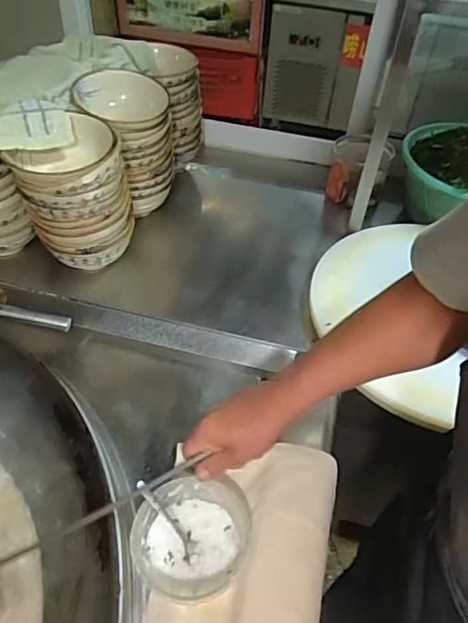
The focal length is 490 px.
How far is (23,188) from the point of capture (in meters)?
0.740

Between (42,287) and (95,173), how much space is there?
260 millimetres

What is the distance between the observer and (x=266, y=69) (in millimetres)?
2359

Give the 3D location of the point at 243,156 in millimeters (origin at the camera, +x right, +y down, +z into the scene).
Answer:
(24, -386, 1219)

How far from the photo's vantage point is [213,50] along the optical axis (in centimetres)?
256.2

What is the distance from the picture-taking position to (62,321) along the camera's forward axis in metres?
0.809

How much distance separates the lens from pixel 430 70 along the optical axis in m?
1.772

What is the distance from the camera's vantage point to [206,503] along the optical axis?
652 millimetres

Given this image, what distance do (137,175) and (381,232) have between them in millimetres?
474

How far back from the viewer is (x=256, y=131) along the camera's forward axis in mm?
1258

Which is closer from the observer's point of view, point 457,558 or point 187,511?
point 457,558

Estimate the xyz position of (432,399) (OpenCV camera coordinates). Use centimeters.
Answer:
(28.0, 12.4, 69.4)

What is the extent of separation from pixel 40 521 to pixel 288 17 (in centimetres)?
217.1

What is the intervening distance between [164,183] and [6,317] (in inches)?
15.03

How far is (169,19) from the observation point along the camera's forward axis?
2.373m

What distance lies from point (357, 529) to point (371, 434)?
41.5cm

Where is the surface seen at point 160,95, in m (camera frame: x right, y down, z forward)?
(-0.139, -0.408, 0.928)

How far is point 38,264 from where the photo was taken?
0.905 m

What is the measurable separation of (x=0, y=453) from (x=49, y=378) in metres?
0.176

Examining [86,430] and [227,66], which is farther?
[227,66]

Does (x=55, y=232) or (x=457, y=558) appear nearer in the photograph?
(x=457, y=558)

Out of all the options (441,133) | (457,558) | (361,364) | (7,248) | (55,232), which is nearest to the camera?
(457,558)

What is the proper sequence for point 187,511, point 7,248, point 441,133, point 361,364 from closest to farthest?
1. point 361,364
2. point 187,511
3. point 7,248
4. point 441,133
